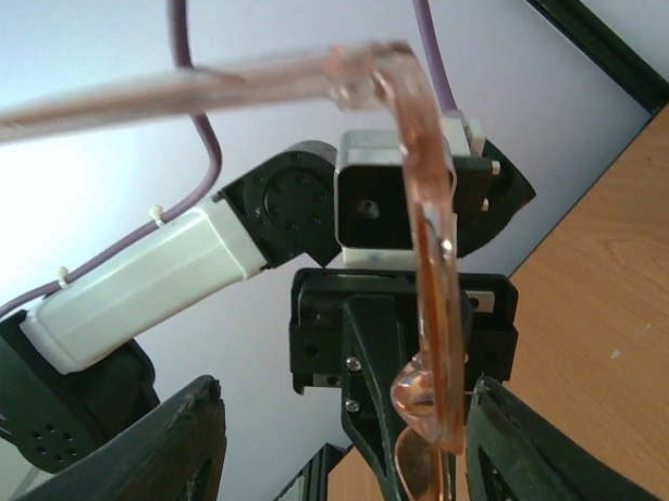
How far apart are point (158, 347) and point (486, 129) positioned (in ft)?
1.979

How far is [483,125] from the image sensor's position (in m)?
0.586

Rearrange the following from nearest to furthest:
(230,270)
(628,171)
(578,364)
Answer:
(230,270)
(578,364)
(628,171)

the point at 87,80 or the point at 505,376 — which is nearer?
the point at 505,376

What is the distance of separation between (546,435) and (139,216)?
24.36 inches

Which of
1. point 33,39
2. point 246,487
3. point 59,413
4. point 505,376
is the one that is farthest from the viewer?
point 246,487

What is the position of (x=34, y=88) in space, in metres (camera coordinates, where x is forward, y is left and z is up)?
(0.554, 0.395, 0.213)

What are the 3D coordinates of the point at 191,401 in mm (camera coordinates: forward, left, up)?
(78, 26, -28)

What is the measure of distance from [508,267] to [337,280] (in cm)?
52.2

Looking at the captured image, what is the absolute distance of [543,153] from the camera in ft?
1.943

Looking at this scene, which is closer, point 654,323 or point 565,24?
point 654,323

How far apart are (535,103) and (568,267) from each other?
240mm

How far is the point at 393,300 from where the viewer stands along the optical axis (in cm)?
16.8

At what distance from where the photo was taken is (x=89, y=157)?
57.4 cm

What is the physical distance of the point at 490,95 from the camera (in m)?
0.576

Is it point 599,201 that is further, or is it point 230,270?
point 599,201

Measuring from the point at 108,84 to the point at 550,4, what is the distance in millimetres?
579

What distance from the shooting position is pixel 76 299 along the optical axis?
0.935 feet

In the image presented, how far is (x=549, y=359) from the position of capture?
1.377 feet

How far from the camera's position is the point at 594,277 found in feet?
1.438

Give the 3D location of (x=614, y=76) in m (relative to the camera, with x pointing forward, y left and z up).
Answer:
(0.553, -0.371, 0.231)

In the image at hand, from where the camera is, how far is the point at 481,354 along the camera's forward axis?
19.7 centimetres

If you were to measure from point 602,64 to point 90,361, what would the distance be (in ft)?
2.188
